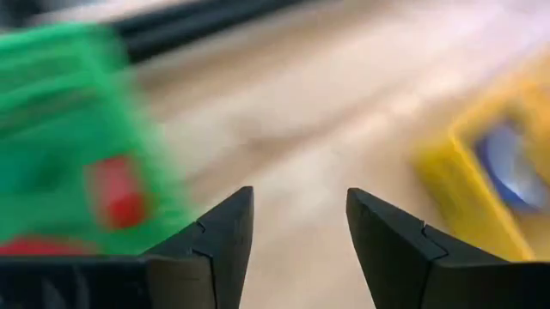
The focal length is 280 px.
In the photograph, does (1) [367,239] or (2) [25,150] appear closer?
(1) [367,239]

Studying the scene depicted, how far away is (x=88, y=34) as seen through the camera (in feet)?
0.367

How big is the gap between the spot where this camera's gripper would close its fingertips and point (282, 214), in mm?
77

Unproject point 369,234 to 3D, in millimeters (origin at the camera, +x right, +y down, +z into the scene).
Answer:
(29, 24, 86)

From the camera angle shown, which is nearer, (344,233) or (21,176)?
(21,176)

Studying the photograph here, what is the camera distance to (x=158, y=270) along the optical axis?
0.117ft

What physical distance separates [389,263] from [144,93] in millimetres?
160

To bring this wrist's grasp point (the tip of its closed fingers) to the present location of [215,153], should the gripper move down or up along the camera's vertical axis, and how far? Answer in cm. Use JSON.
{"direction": "up", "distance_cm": 2.2}

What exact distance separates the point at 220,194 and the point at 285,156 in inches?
1.98

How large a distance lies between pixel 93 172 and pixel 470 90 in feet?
1.001

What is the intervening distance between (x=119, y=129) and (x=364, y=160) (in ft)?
0.541

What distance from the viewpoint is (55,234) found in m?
0.144

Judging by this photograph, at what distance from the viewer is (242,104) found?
0.186 m

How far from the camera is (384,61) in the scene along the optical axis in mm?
228

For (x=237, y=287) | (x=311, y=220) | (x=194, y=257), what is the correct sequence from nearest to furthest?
(x=194, y=257), (x=237, y=287), (x=311, y=220)

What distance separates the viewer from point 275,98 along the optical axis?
0.194 meters

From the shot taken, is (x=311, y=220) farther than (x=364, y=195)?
Yes

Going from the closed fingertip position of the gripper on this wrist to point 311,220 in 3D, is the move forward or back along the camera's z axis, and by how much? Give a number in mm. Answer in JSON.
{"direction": "forward", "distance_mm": 79}

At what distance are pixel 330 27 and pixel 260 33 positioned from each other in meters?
0.058

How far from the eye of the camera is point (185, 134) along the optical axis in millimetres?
172

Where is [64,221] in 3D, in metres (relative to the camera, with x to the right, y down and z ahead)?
(-0.112, 0.034, 0.145)

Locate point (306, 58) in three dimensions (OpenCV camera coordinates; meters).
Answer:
(0.022, -0.073, 0.206)

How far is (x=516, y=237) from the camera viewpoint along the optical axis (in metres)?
0.168

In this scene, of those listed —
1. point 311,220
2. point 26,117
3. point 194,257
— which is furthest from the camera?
point 311,220

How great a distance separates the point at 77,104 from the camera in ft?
0.500

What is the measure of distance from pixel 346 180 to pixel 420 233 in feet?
0.435

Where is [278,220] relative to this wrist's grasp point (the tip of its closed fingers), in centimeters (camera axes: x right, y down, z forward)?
(-0.9, 2.2, 7.3)
